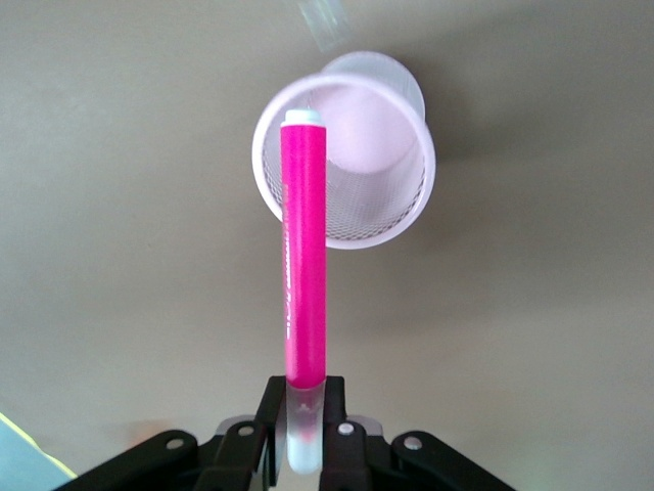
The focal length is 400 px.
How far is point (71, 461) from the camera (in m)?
0.680
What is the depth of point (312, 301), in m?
0.134
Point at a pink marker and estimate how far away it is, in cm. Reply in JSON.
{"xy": [302, 128], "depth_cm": 12.1}
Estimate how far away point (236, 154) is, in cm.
29.7
